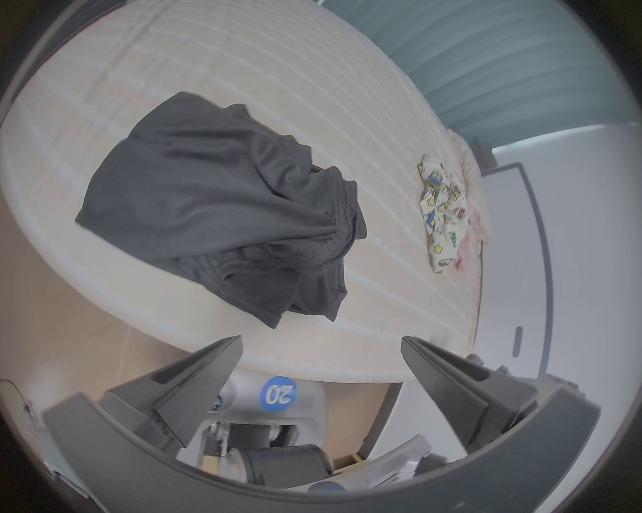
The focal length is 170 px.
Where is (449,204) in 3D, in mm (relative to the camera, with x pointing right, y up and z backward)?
(381, 156, -431)

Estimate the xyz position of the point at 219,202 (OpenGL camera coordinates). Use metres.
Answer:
(-0.096, 0.052, -0.146)

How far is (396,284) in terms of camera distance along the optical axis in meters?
0.326

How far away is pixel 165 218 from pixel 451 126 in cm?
197.0

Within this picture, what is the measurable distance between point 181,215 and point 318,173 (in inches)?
6.27

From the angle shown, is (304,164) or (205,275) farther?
(304,164)

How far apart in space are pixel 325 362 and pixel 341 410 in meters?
0.874

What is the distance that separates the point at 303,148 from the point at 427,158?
1.515 ft

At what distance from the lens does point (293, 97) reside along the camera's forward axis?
0.226 m

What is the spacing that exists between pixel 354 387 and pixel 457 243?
0.897 m

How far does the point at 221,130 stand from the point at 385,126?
1.369ft

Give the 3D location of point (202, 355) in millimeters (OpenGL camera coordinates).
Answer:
(-54, -45, -63)

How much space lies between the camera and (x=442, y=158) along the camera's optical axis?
61.1 cm

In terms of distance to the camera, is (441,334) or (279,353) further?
(441,334)

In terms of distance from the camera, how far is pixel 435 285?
43.6cm

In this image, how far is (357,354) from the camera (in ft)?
0.849

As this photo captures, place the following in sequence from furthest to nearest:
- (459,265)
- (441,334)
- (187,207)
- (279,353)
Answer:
(459,265) → (441,334) → (279,353) → (187,207)

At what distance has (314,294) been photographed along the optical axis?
0.205 metres

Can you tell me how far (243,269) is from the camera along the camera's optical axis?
159 mm

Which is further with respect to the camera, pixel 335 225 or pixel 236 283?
pixel 335 225

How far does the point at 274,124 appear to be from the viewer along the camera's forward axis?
206 mm

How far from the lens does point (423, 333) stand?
1.266 ft

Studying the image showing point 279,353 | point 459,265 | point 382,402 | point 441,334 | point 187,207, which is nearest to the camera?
point 187,207
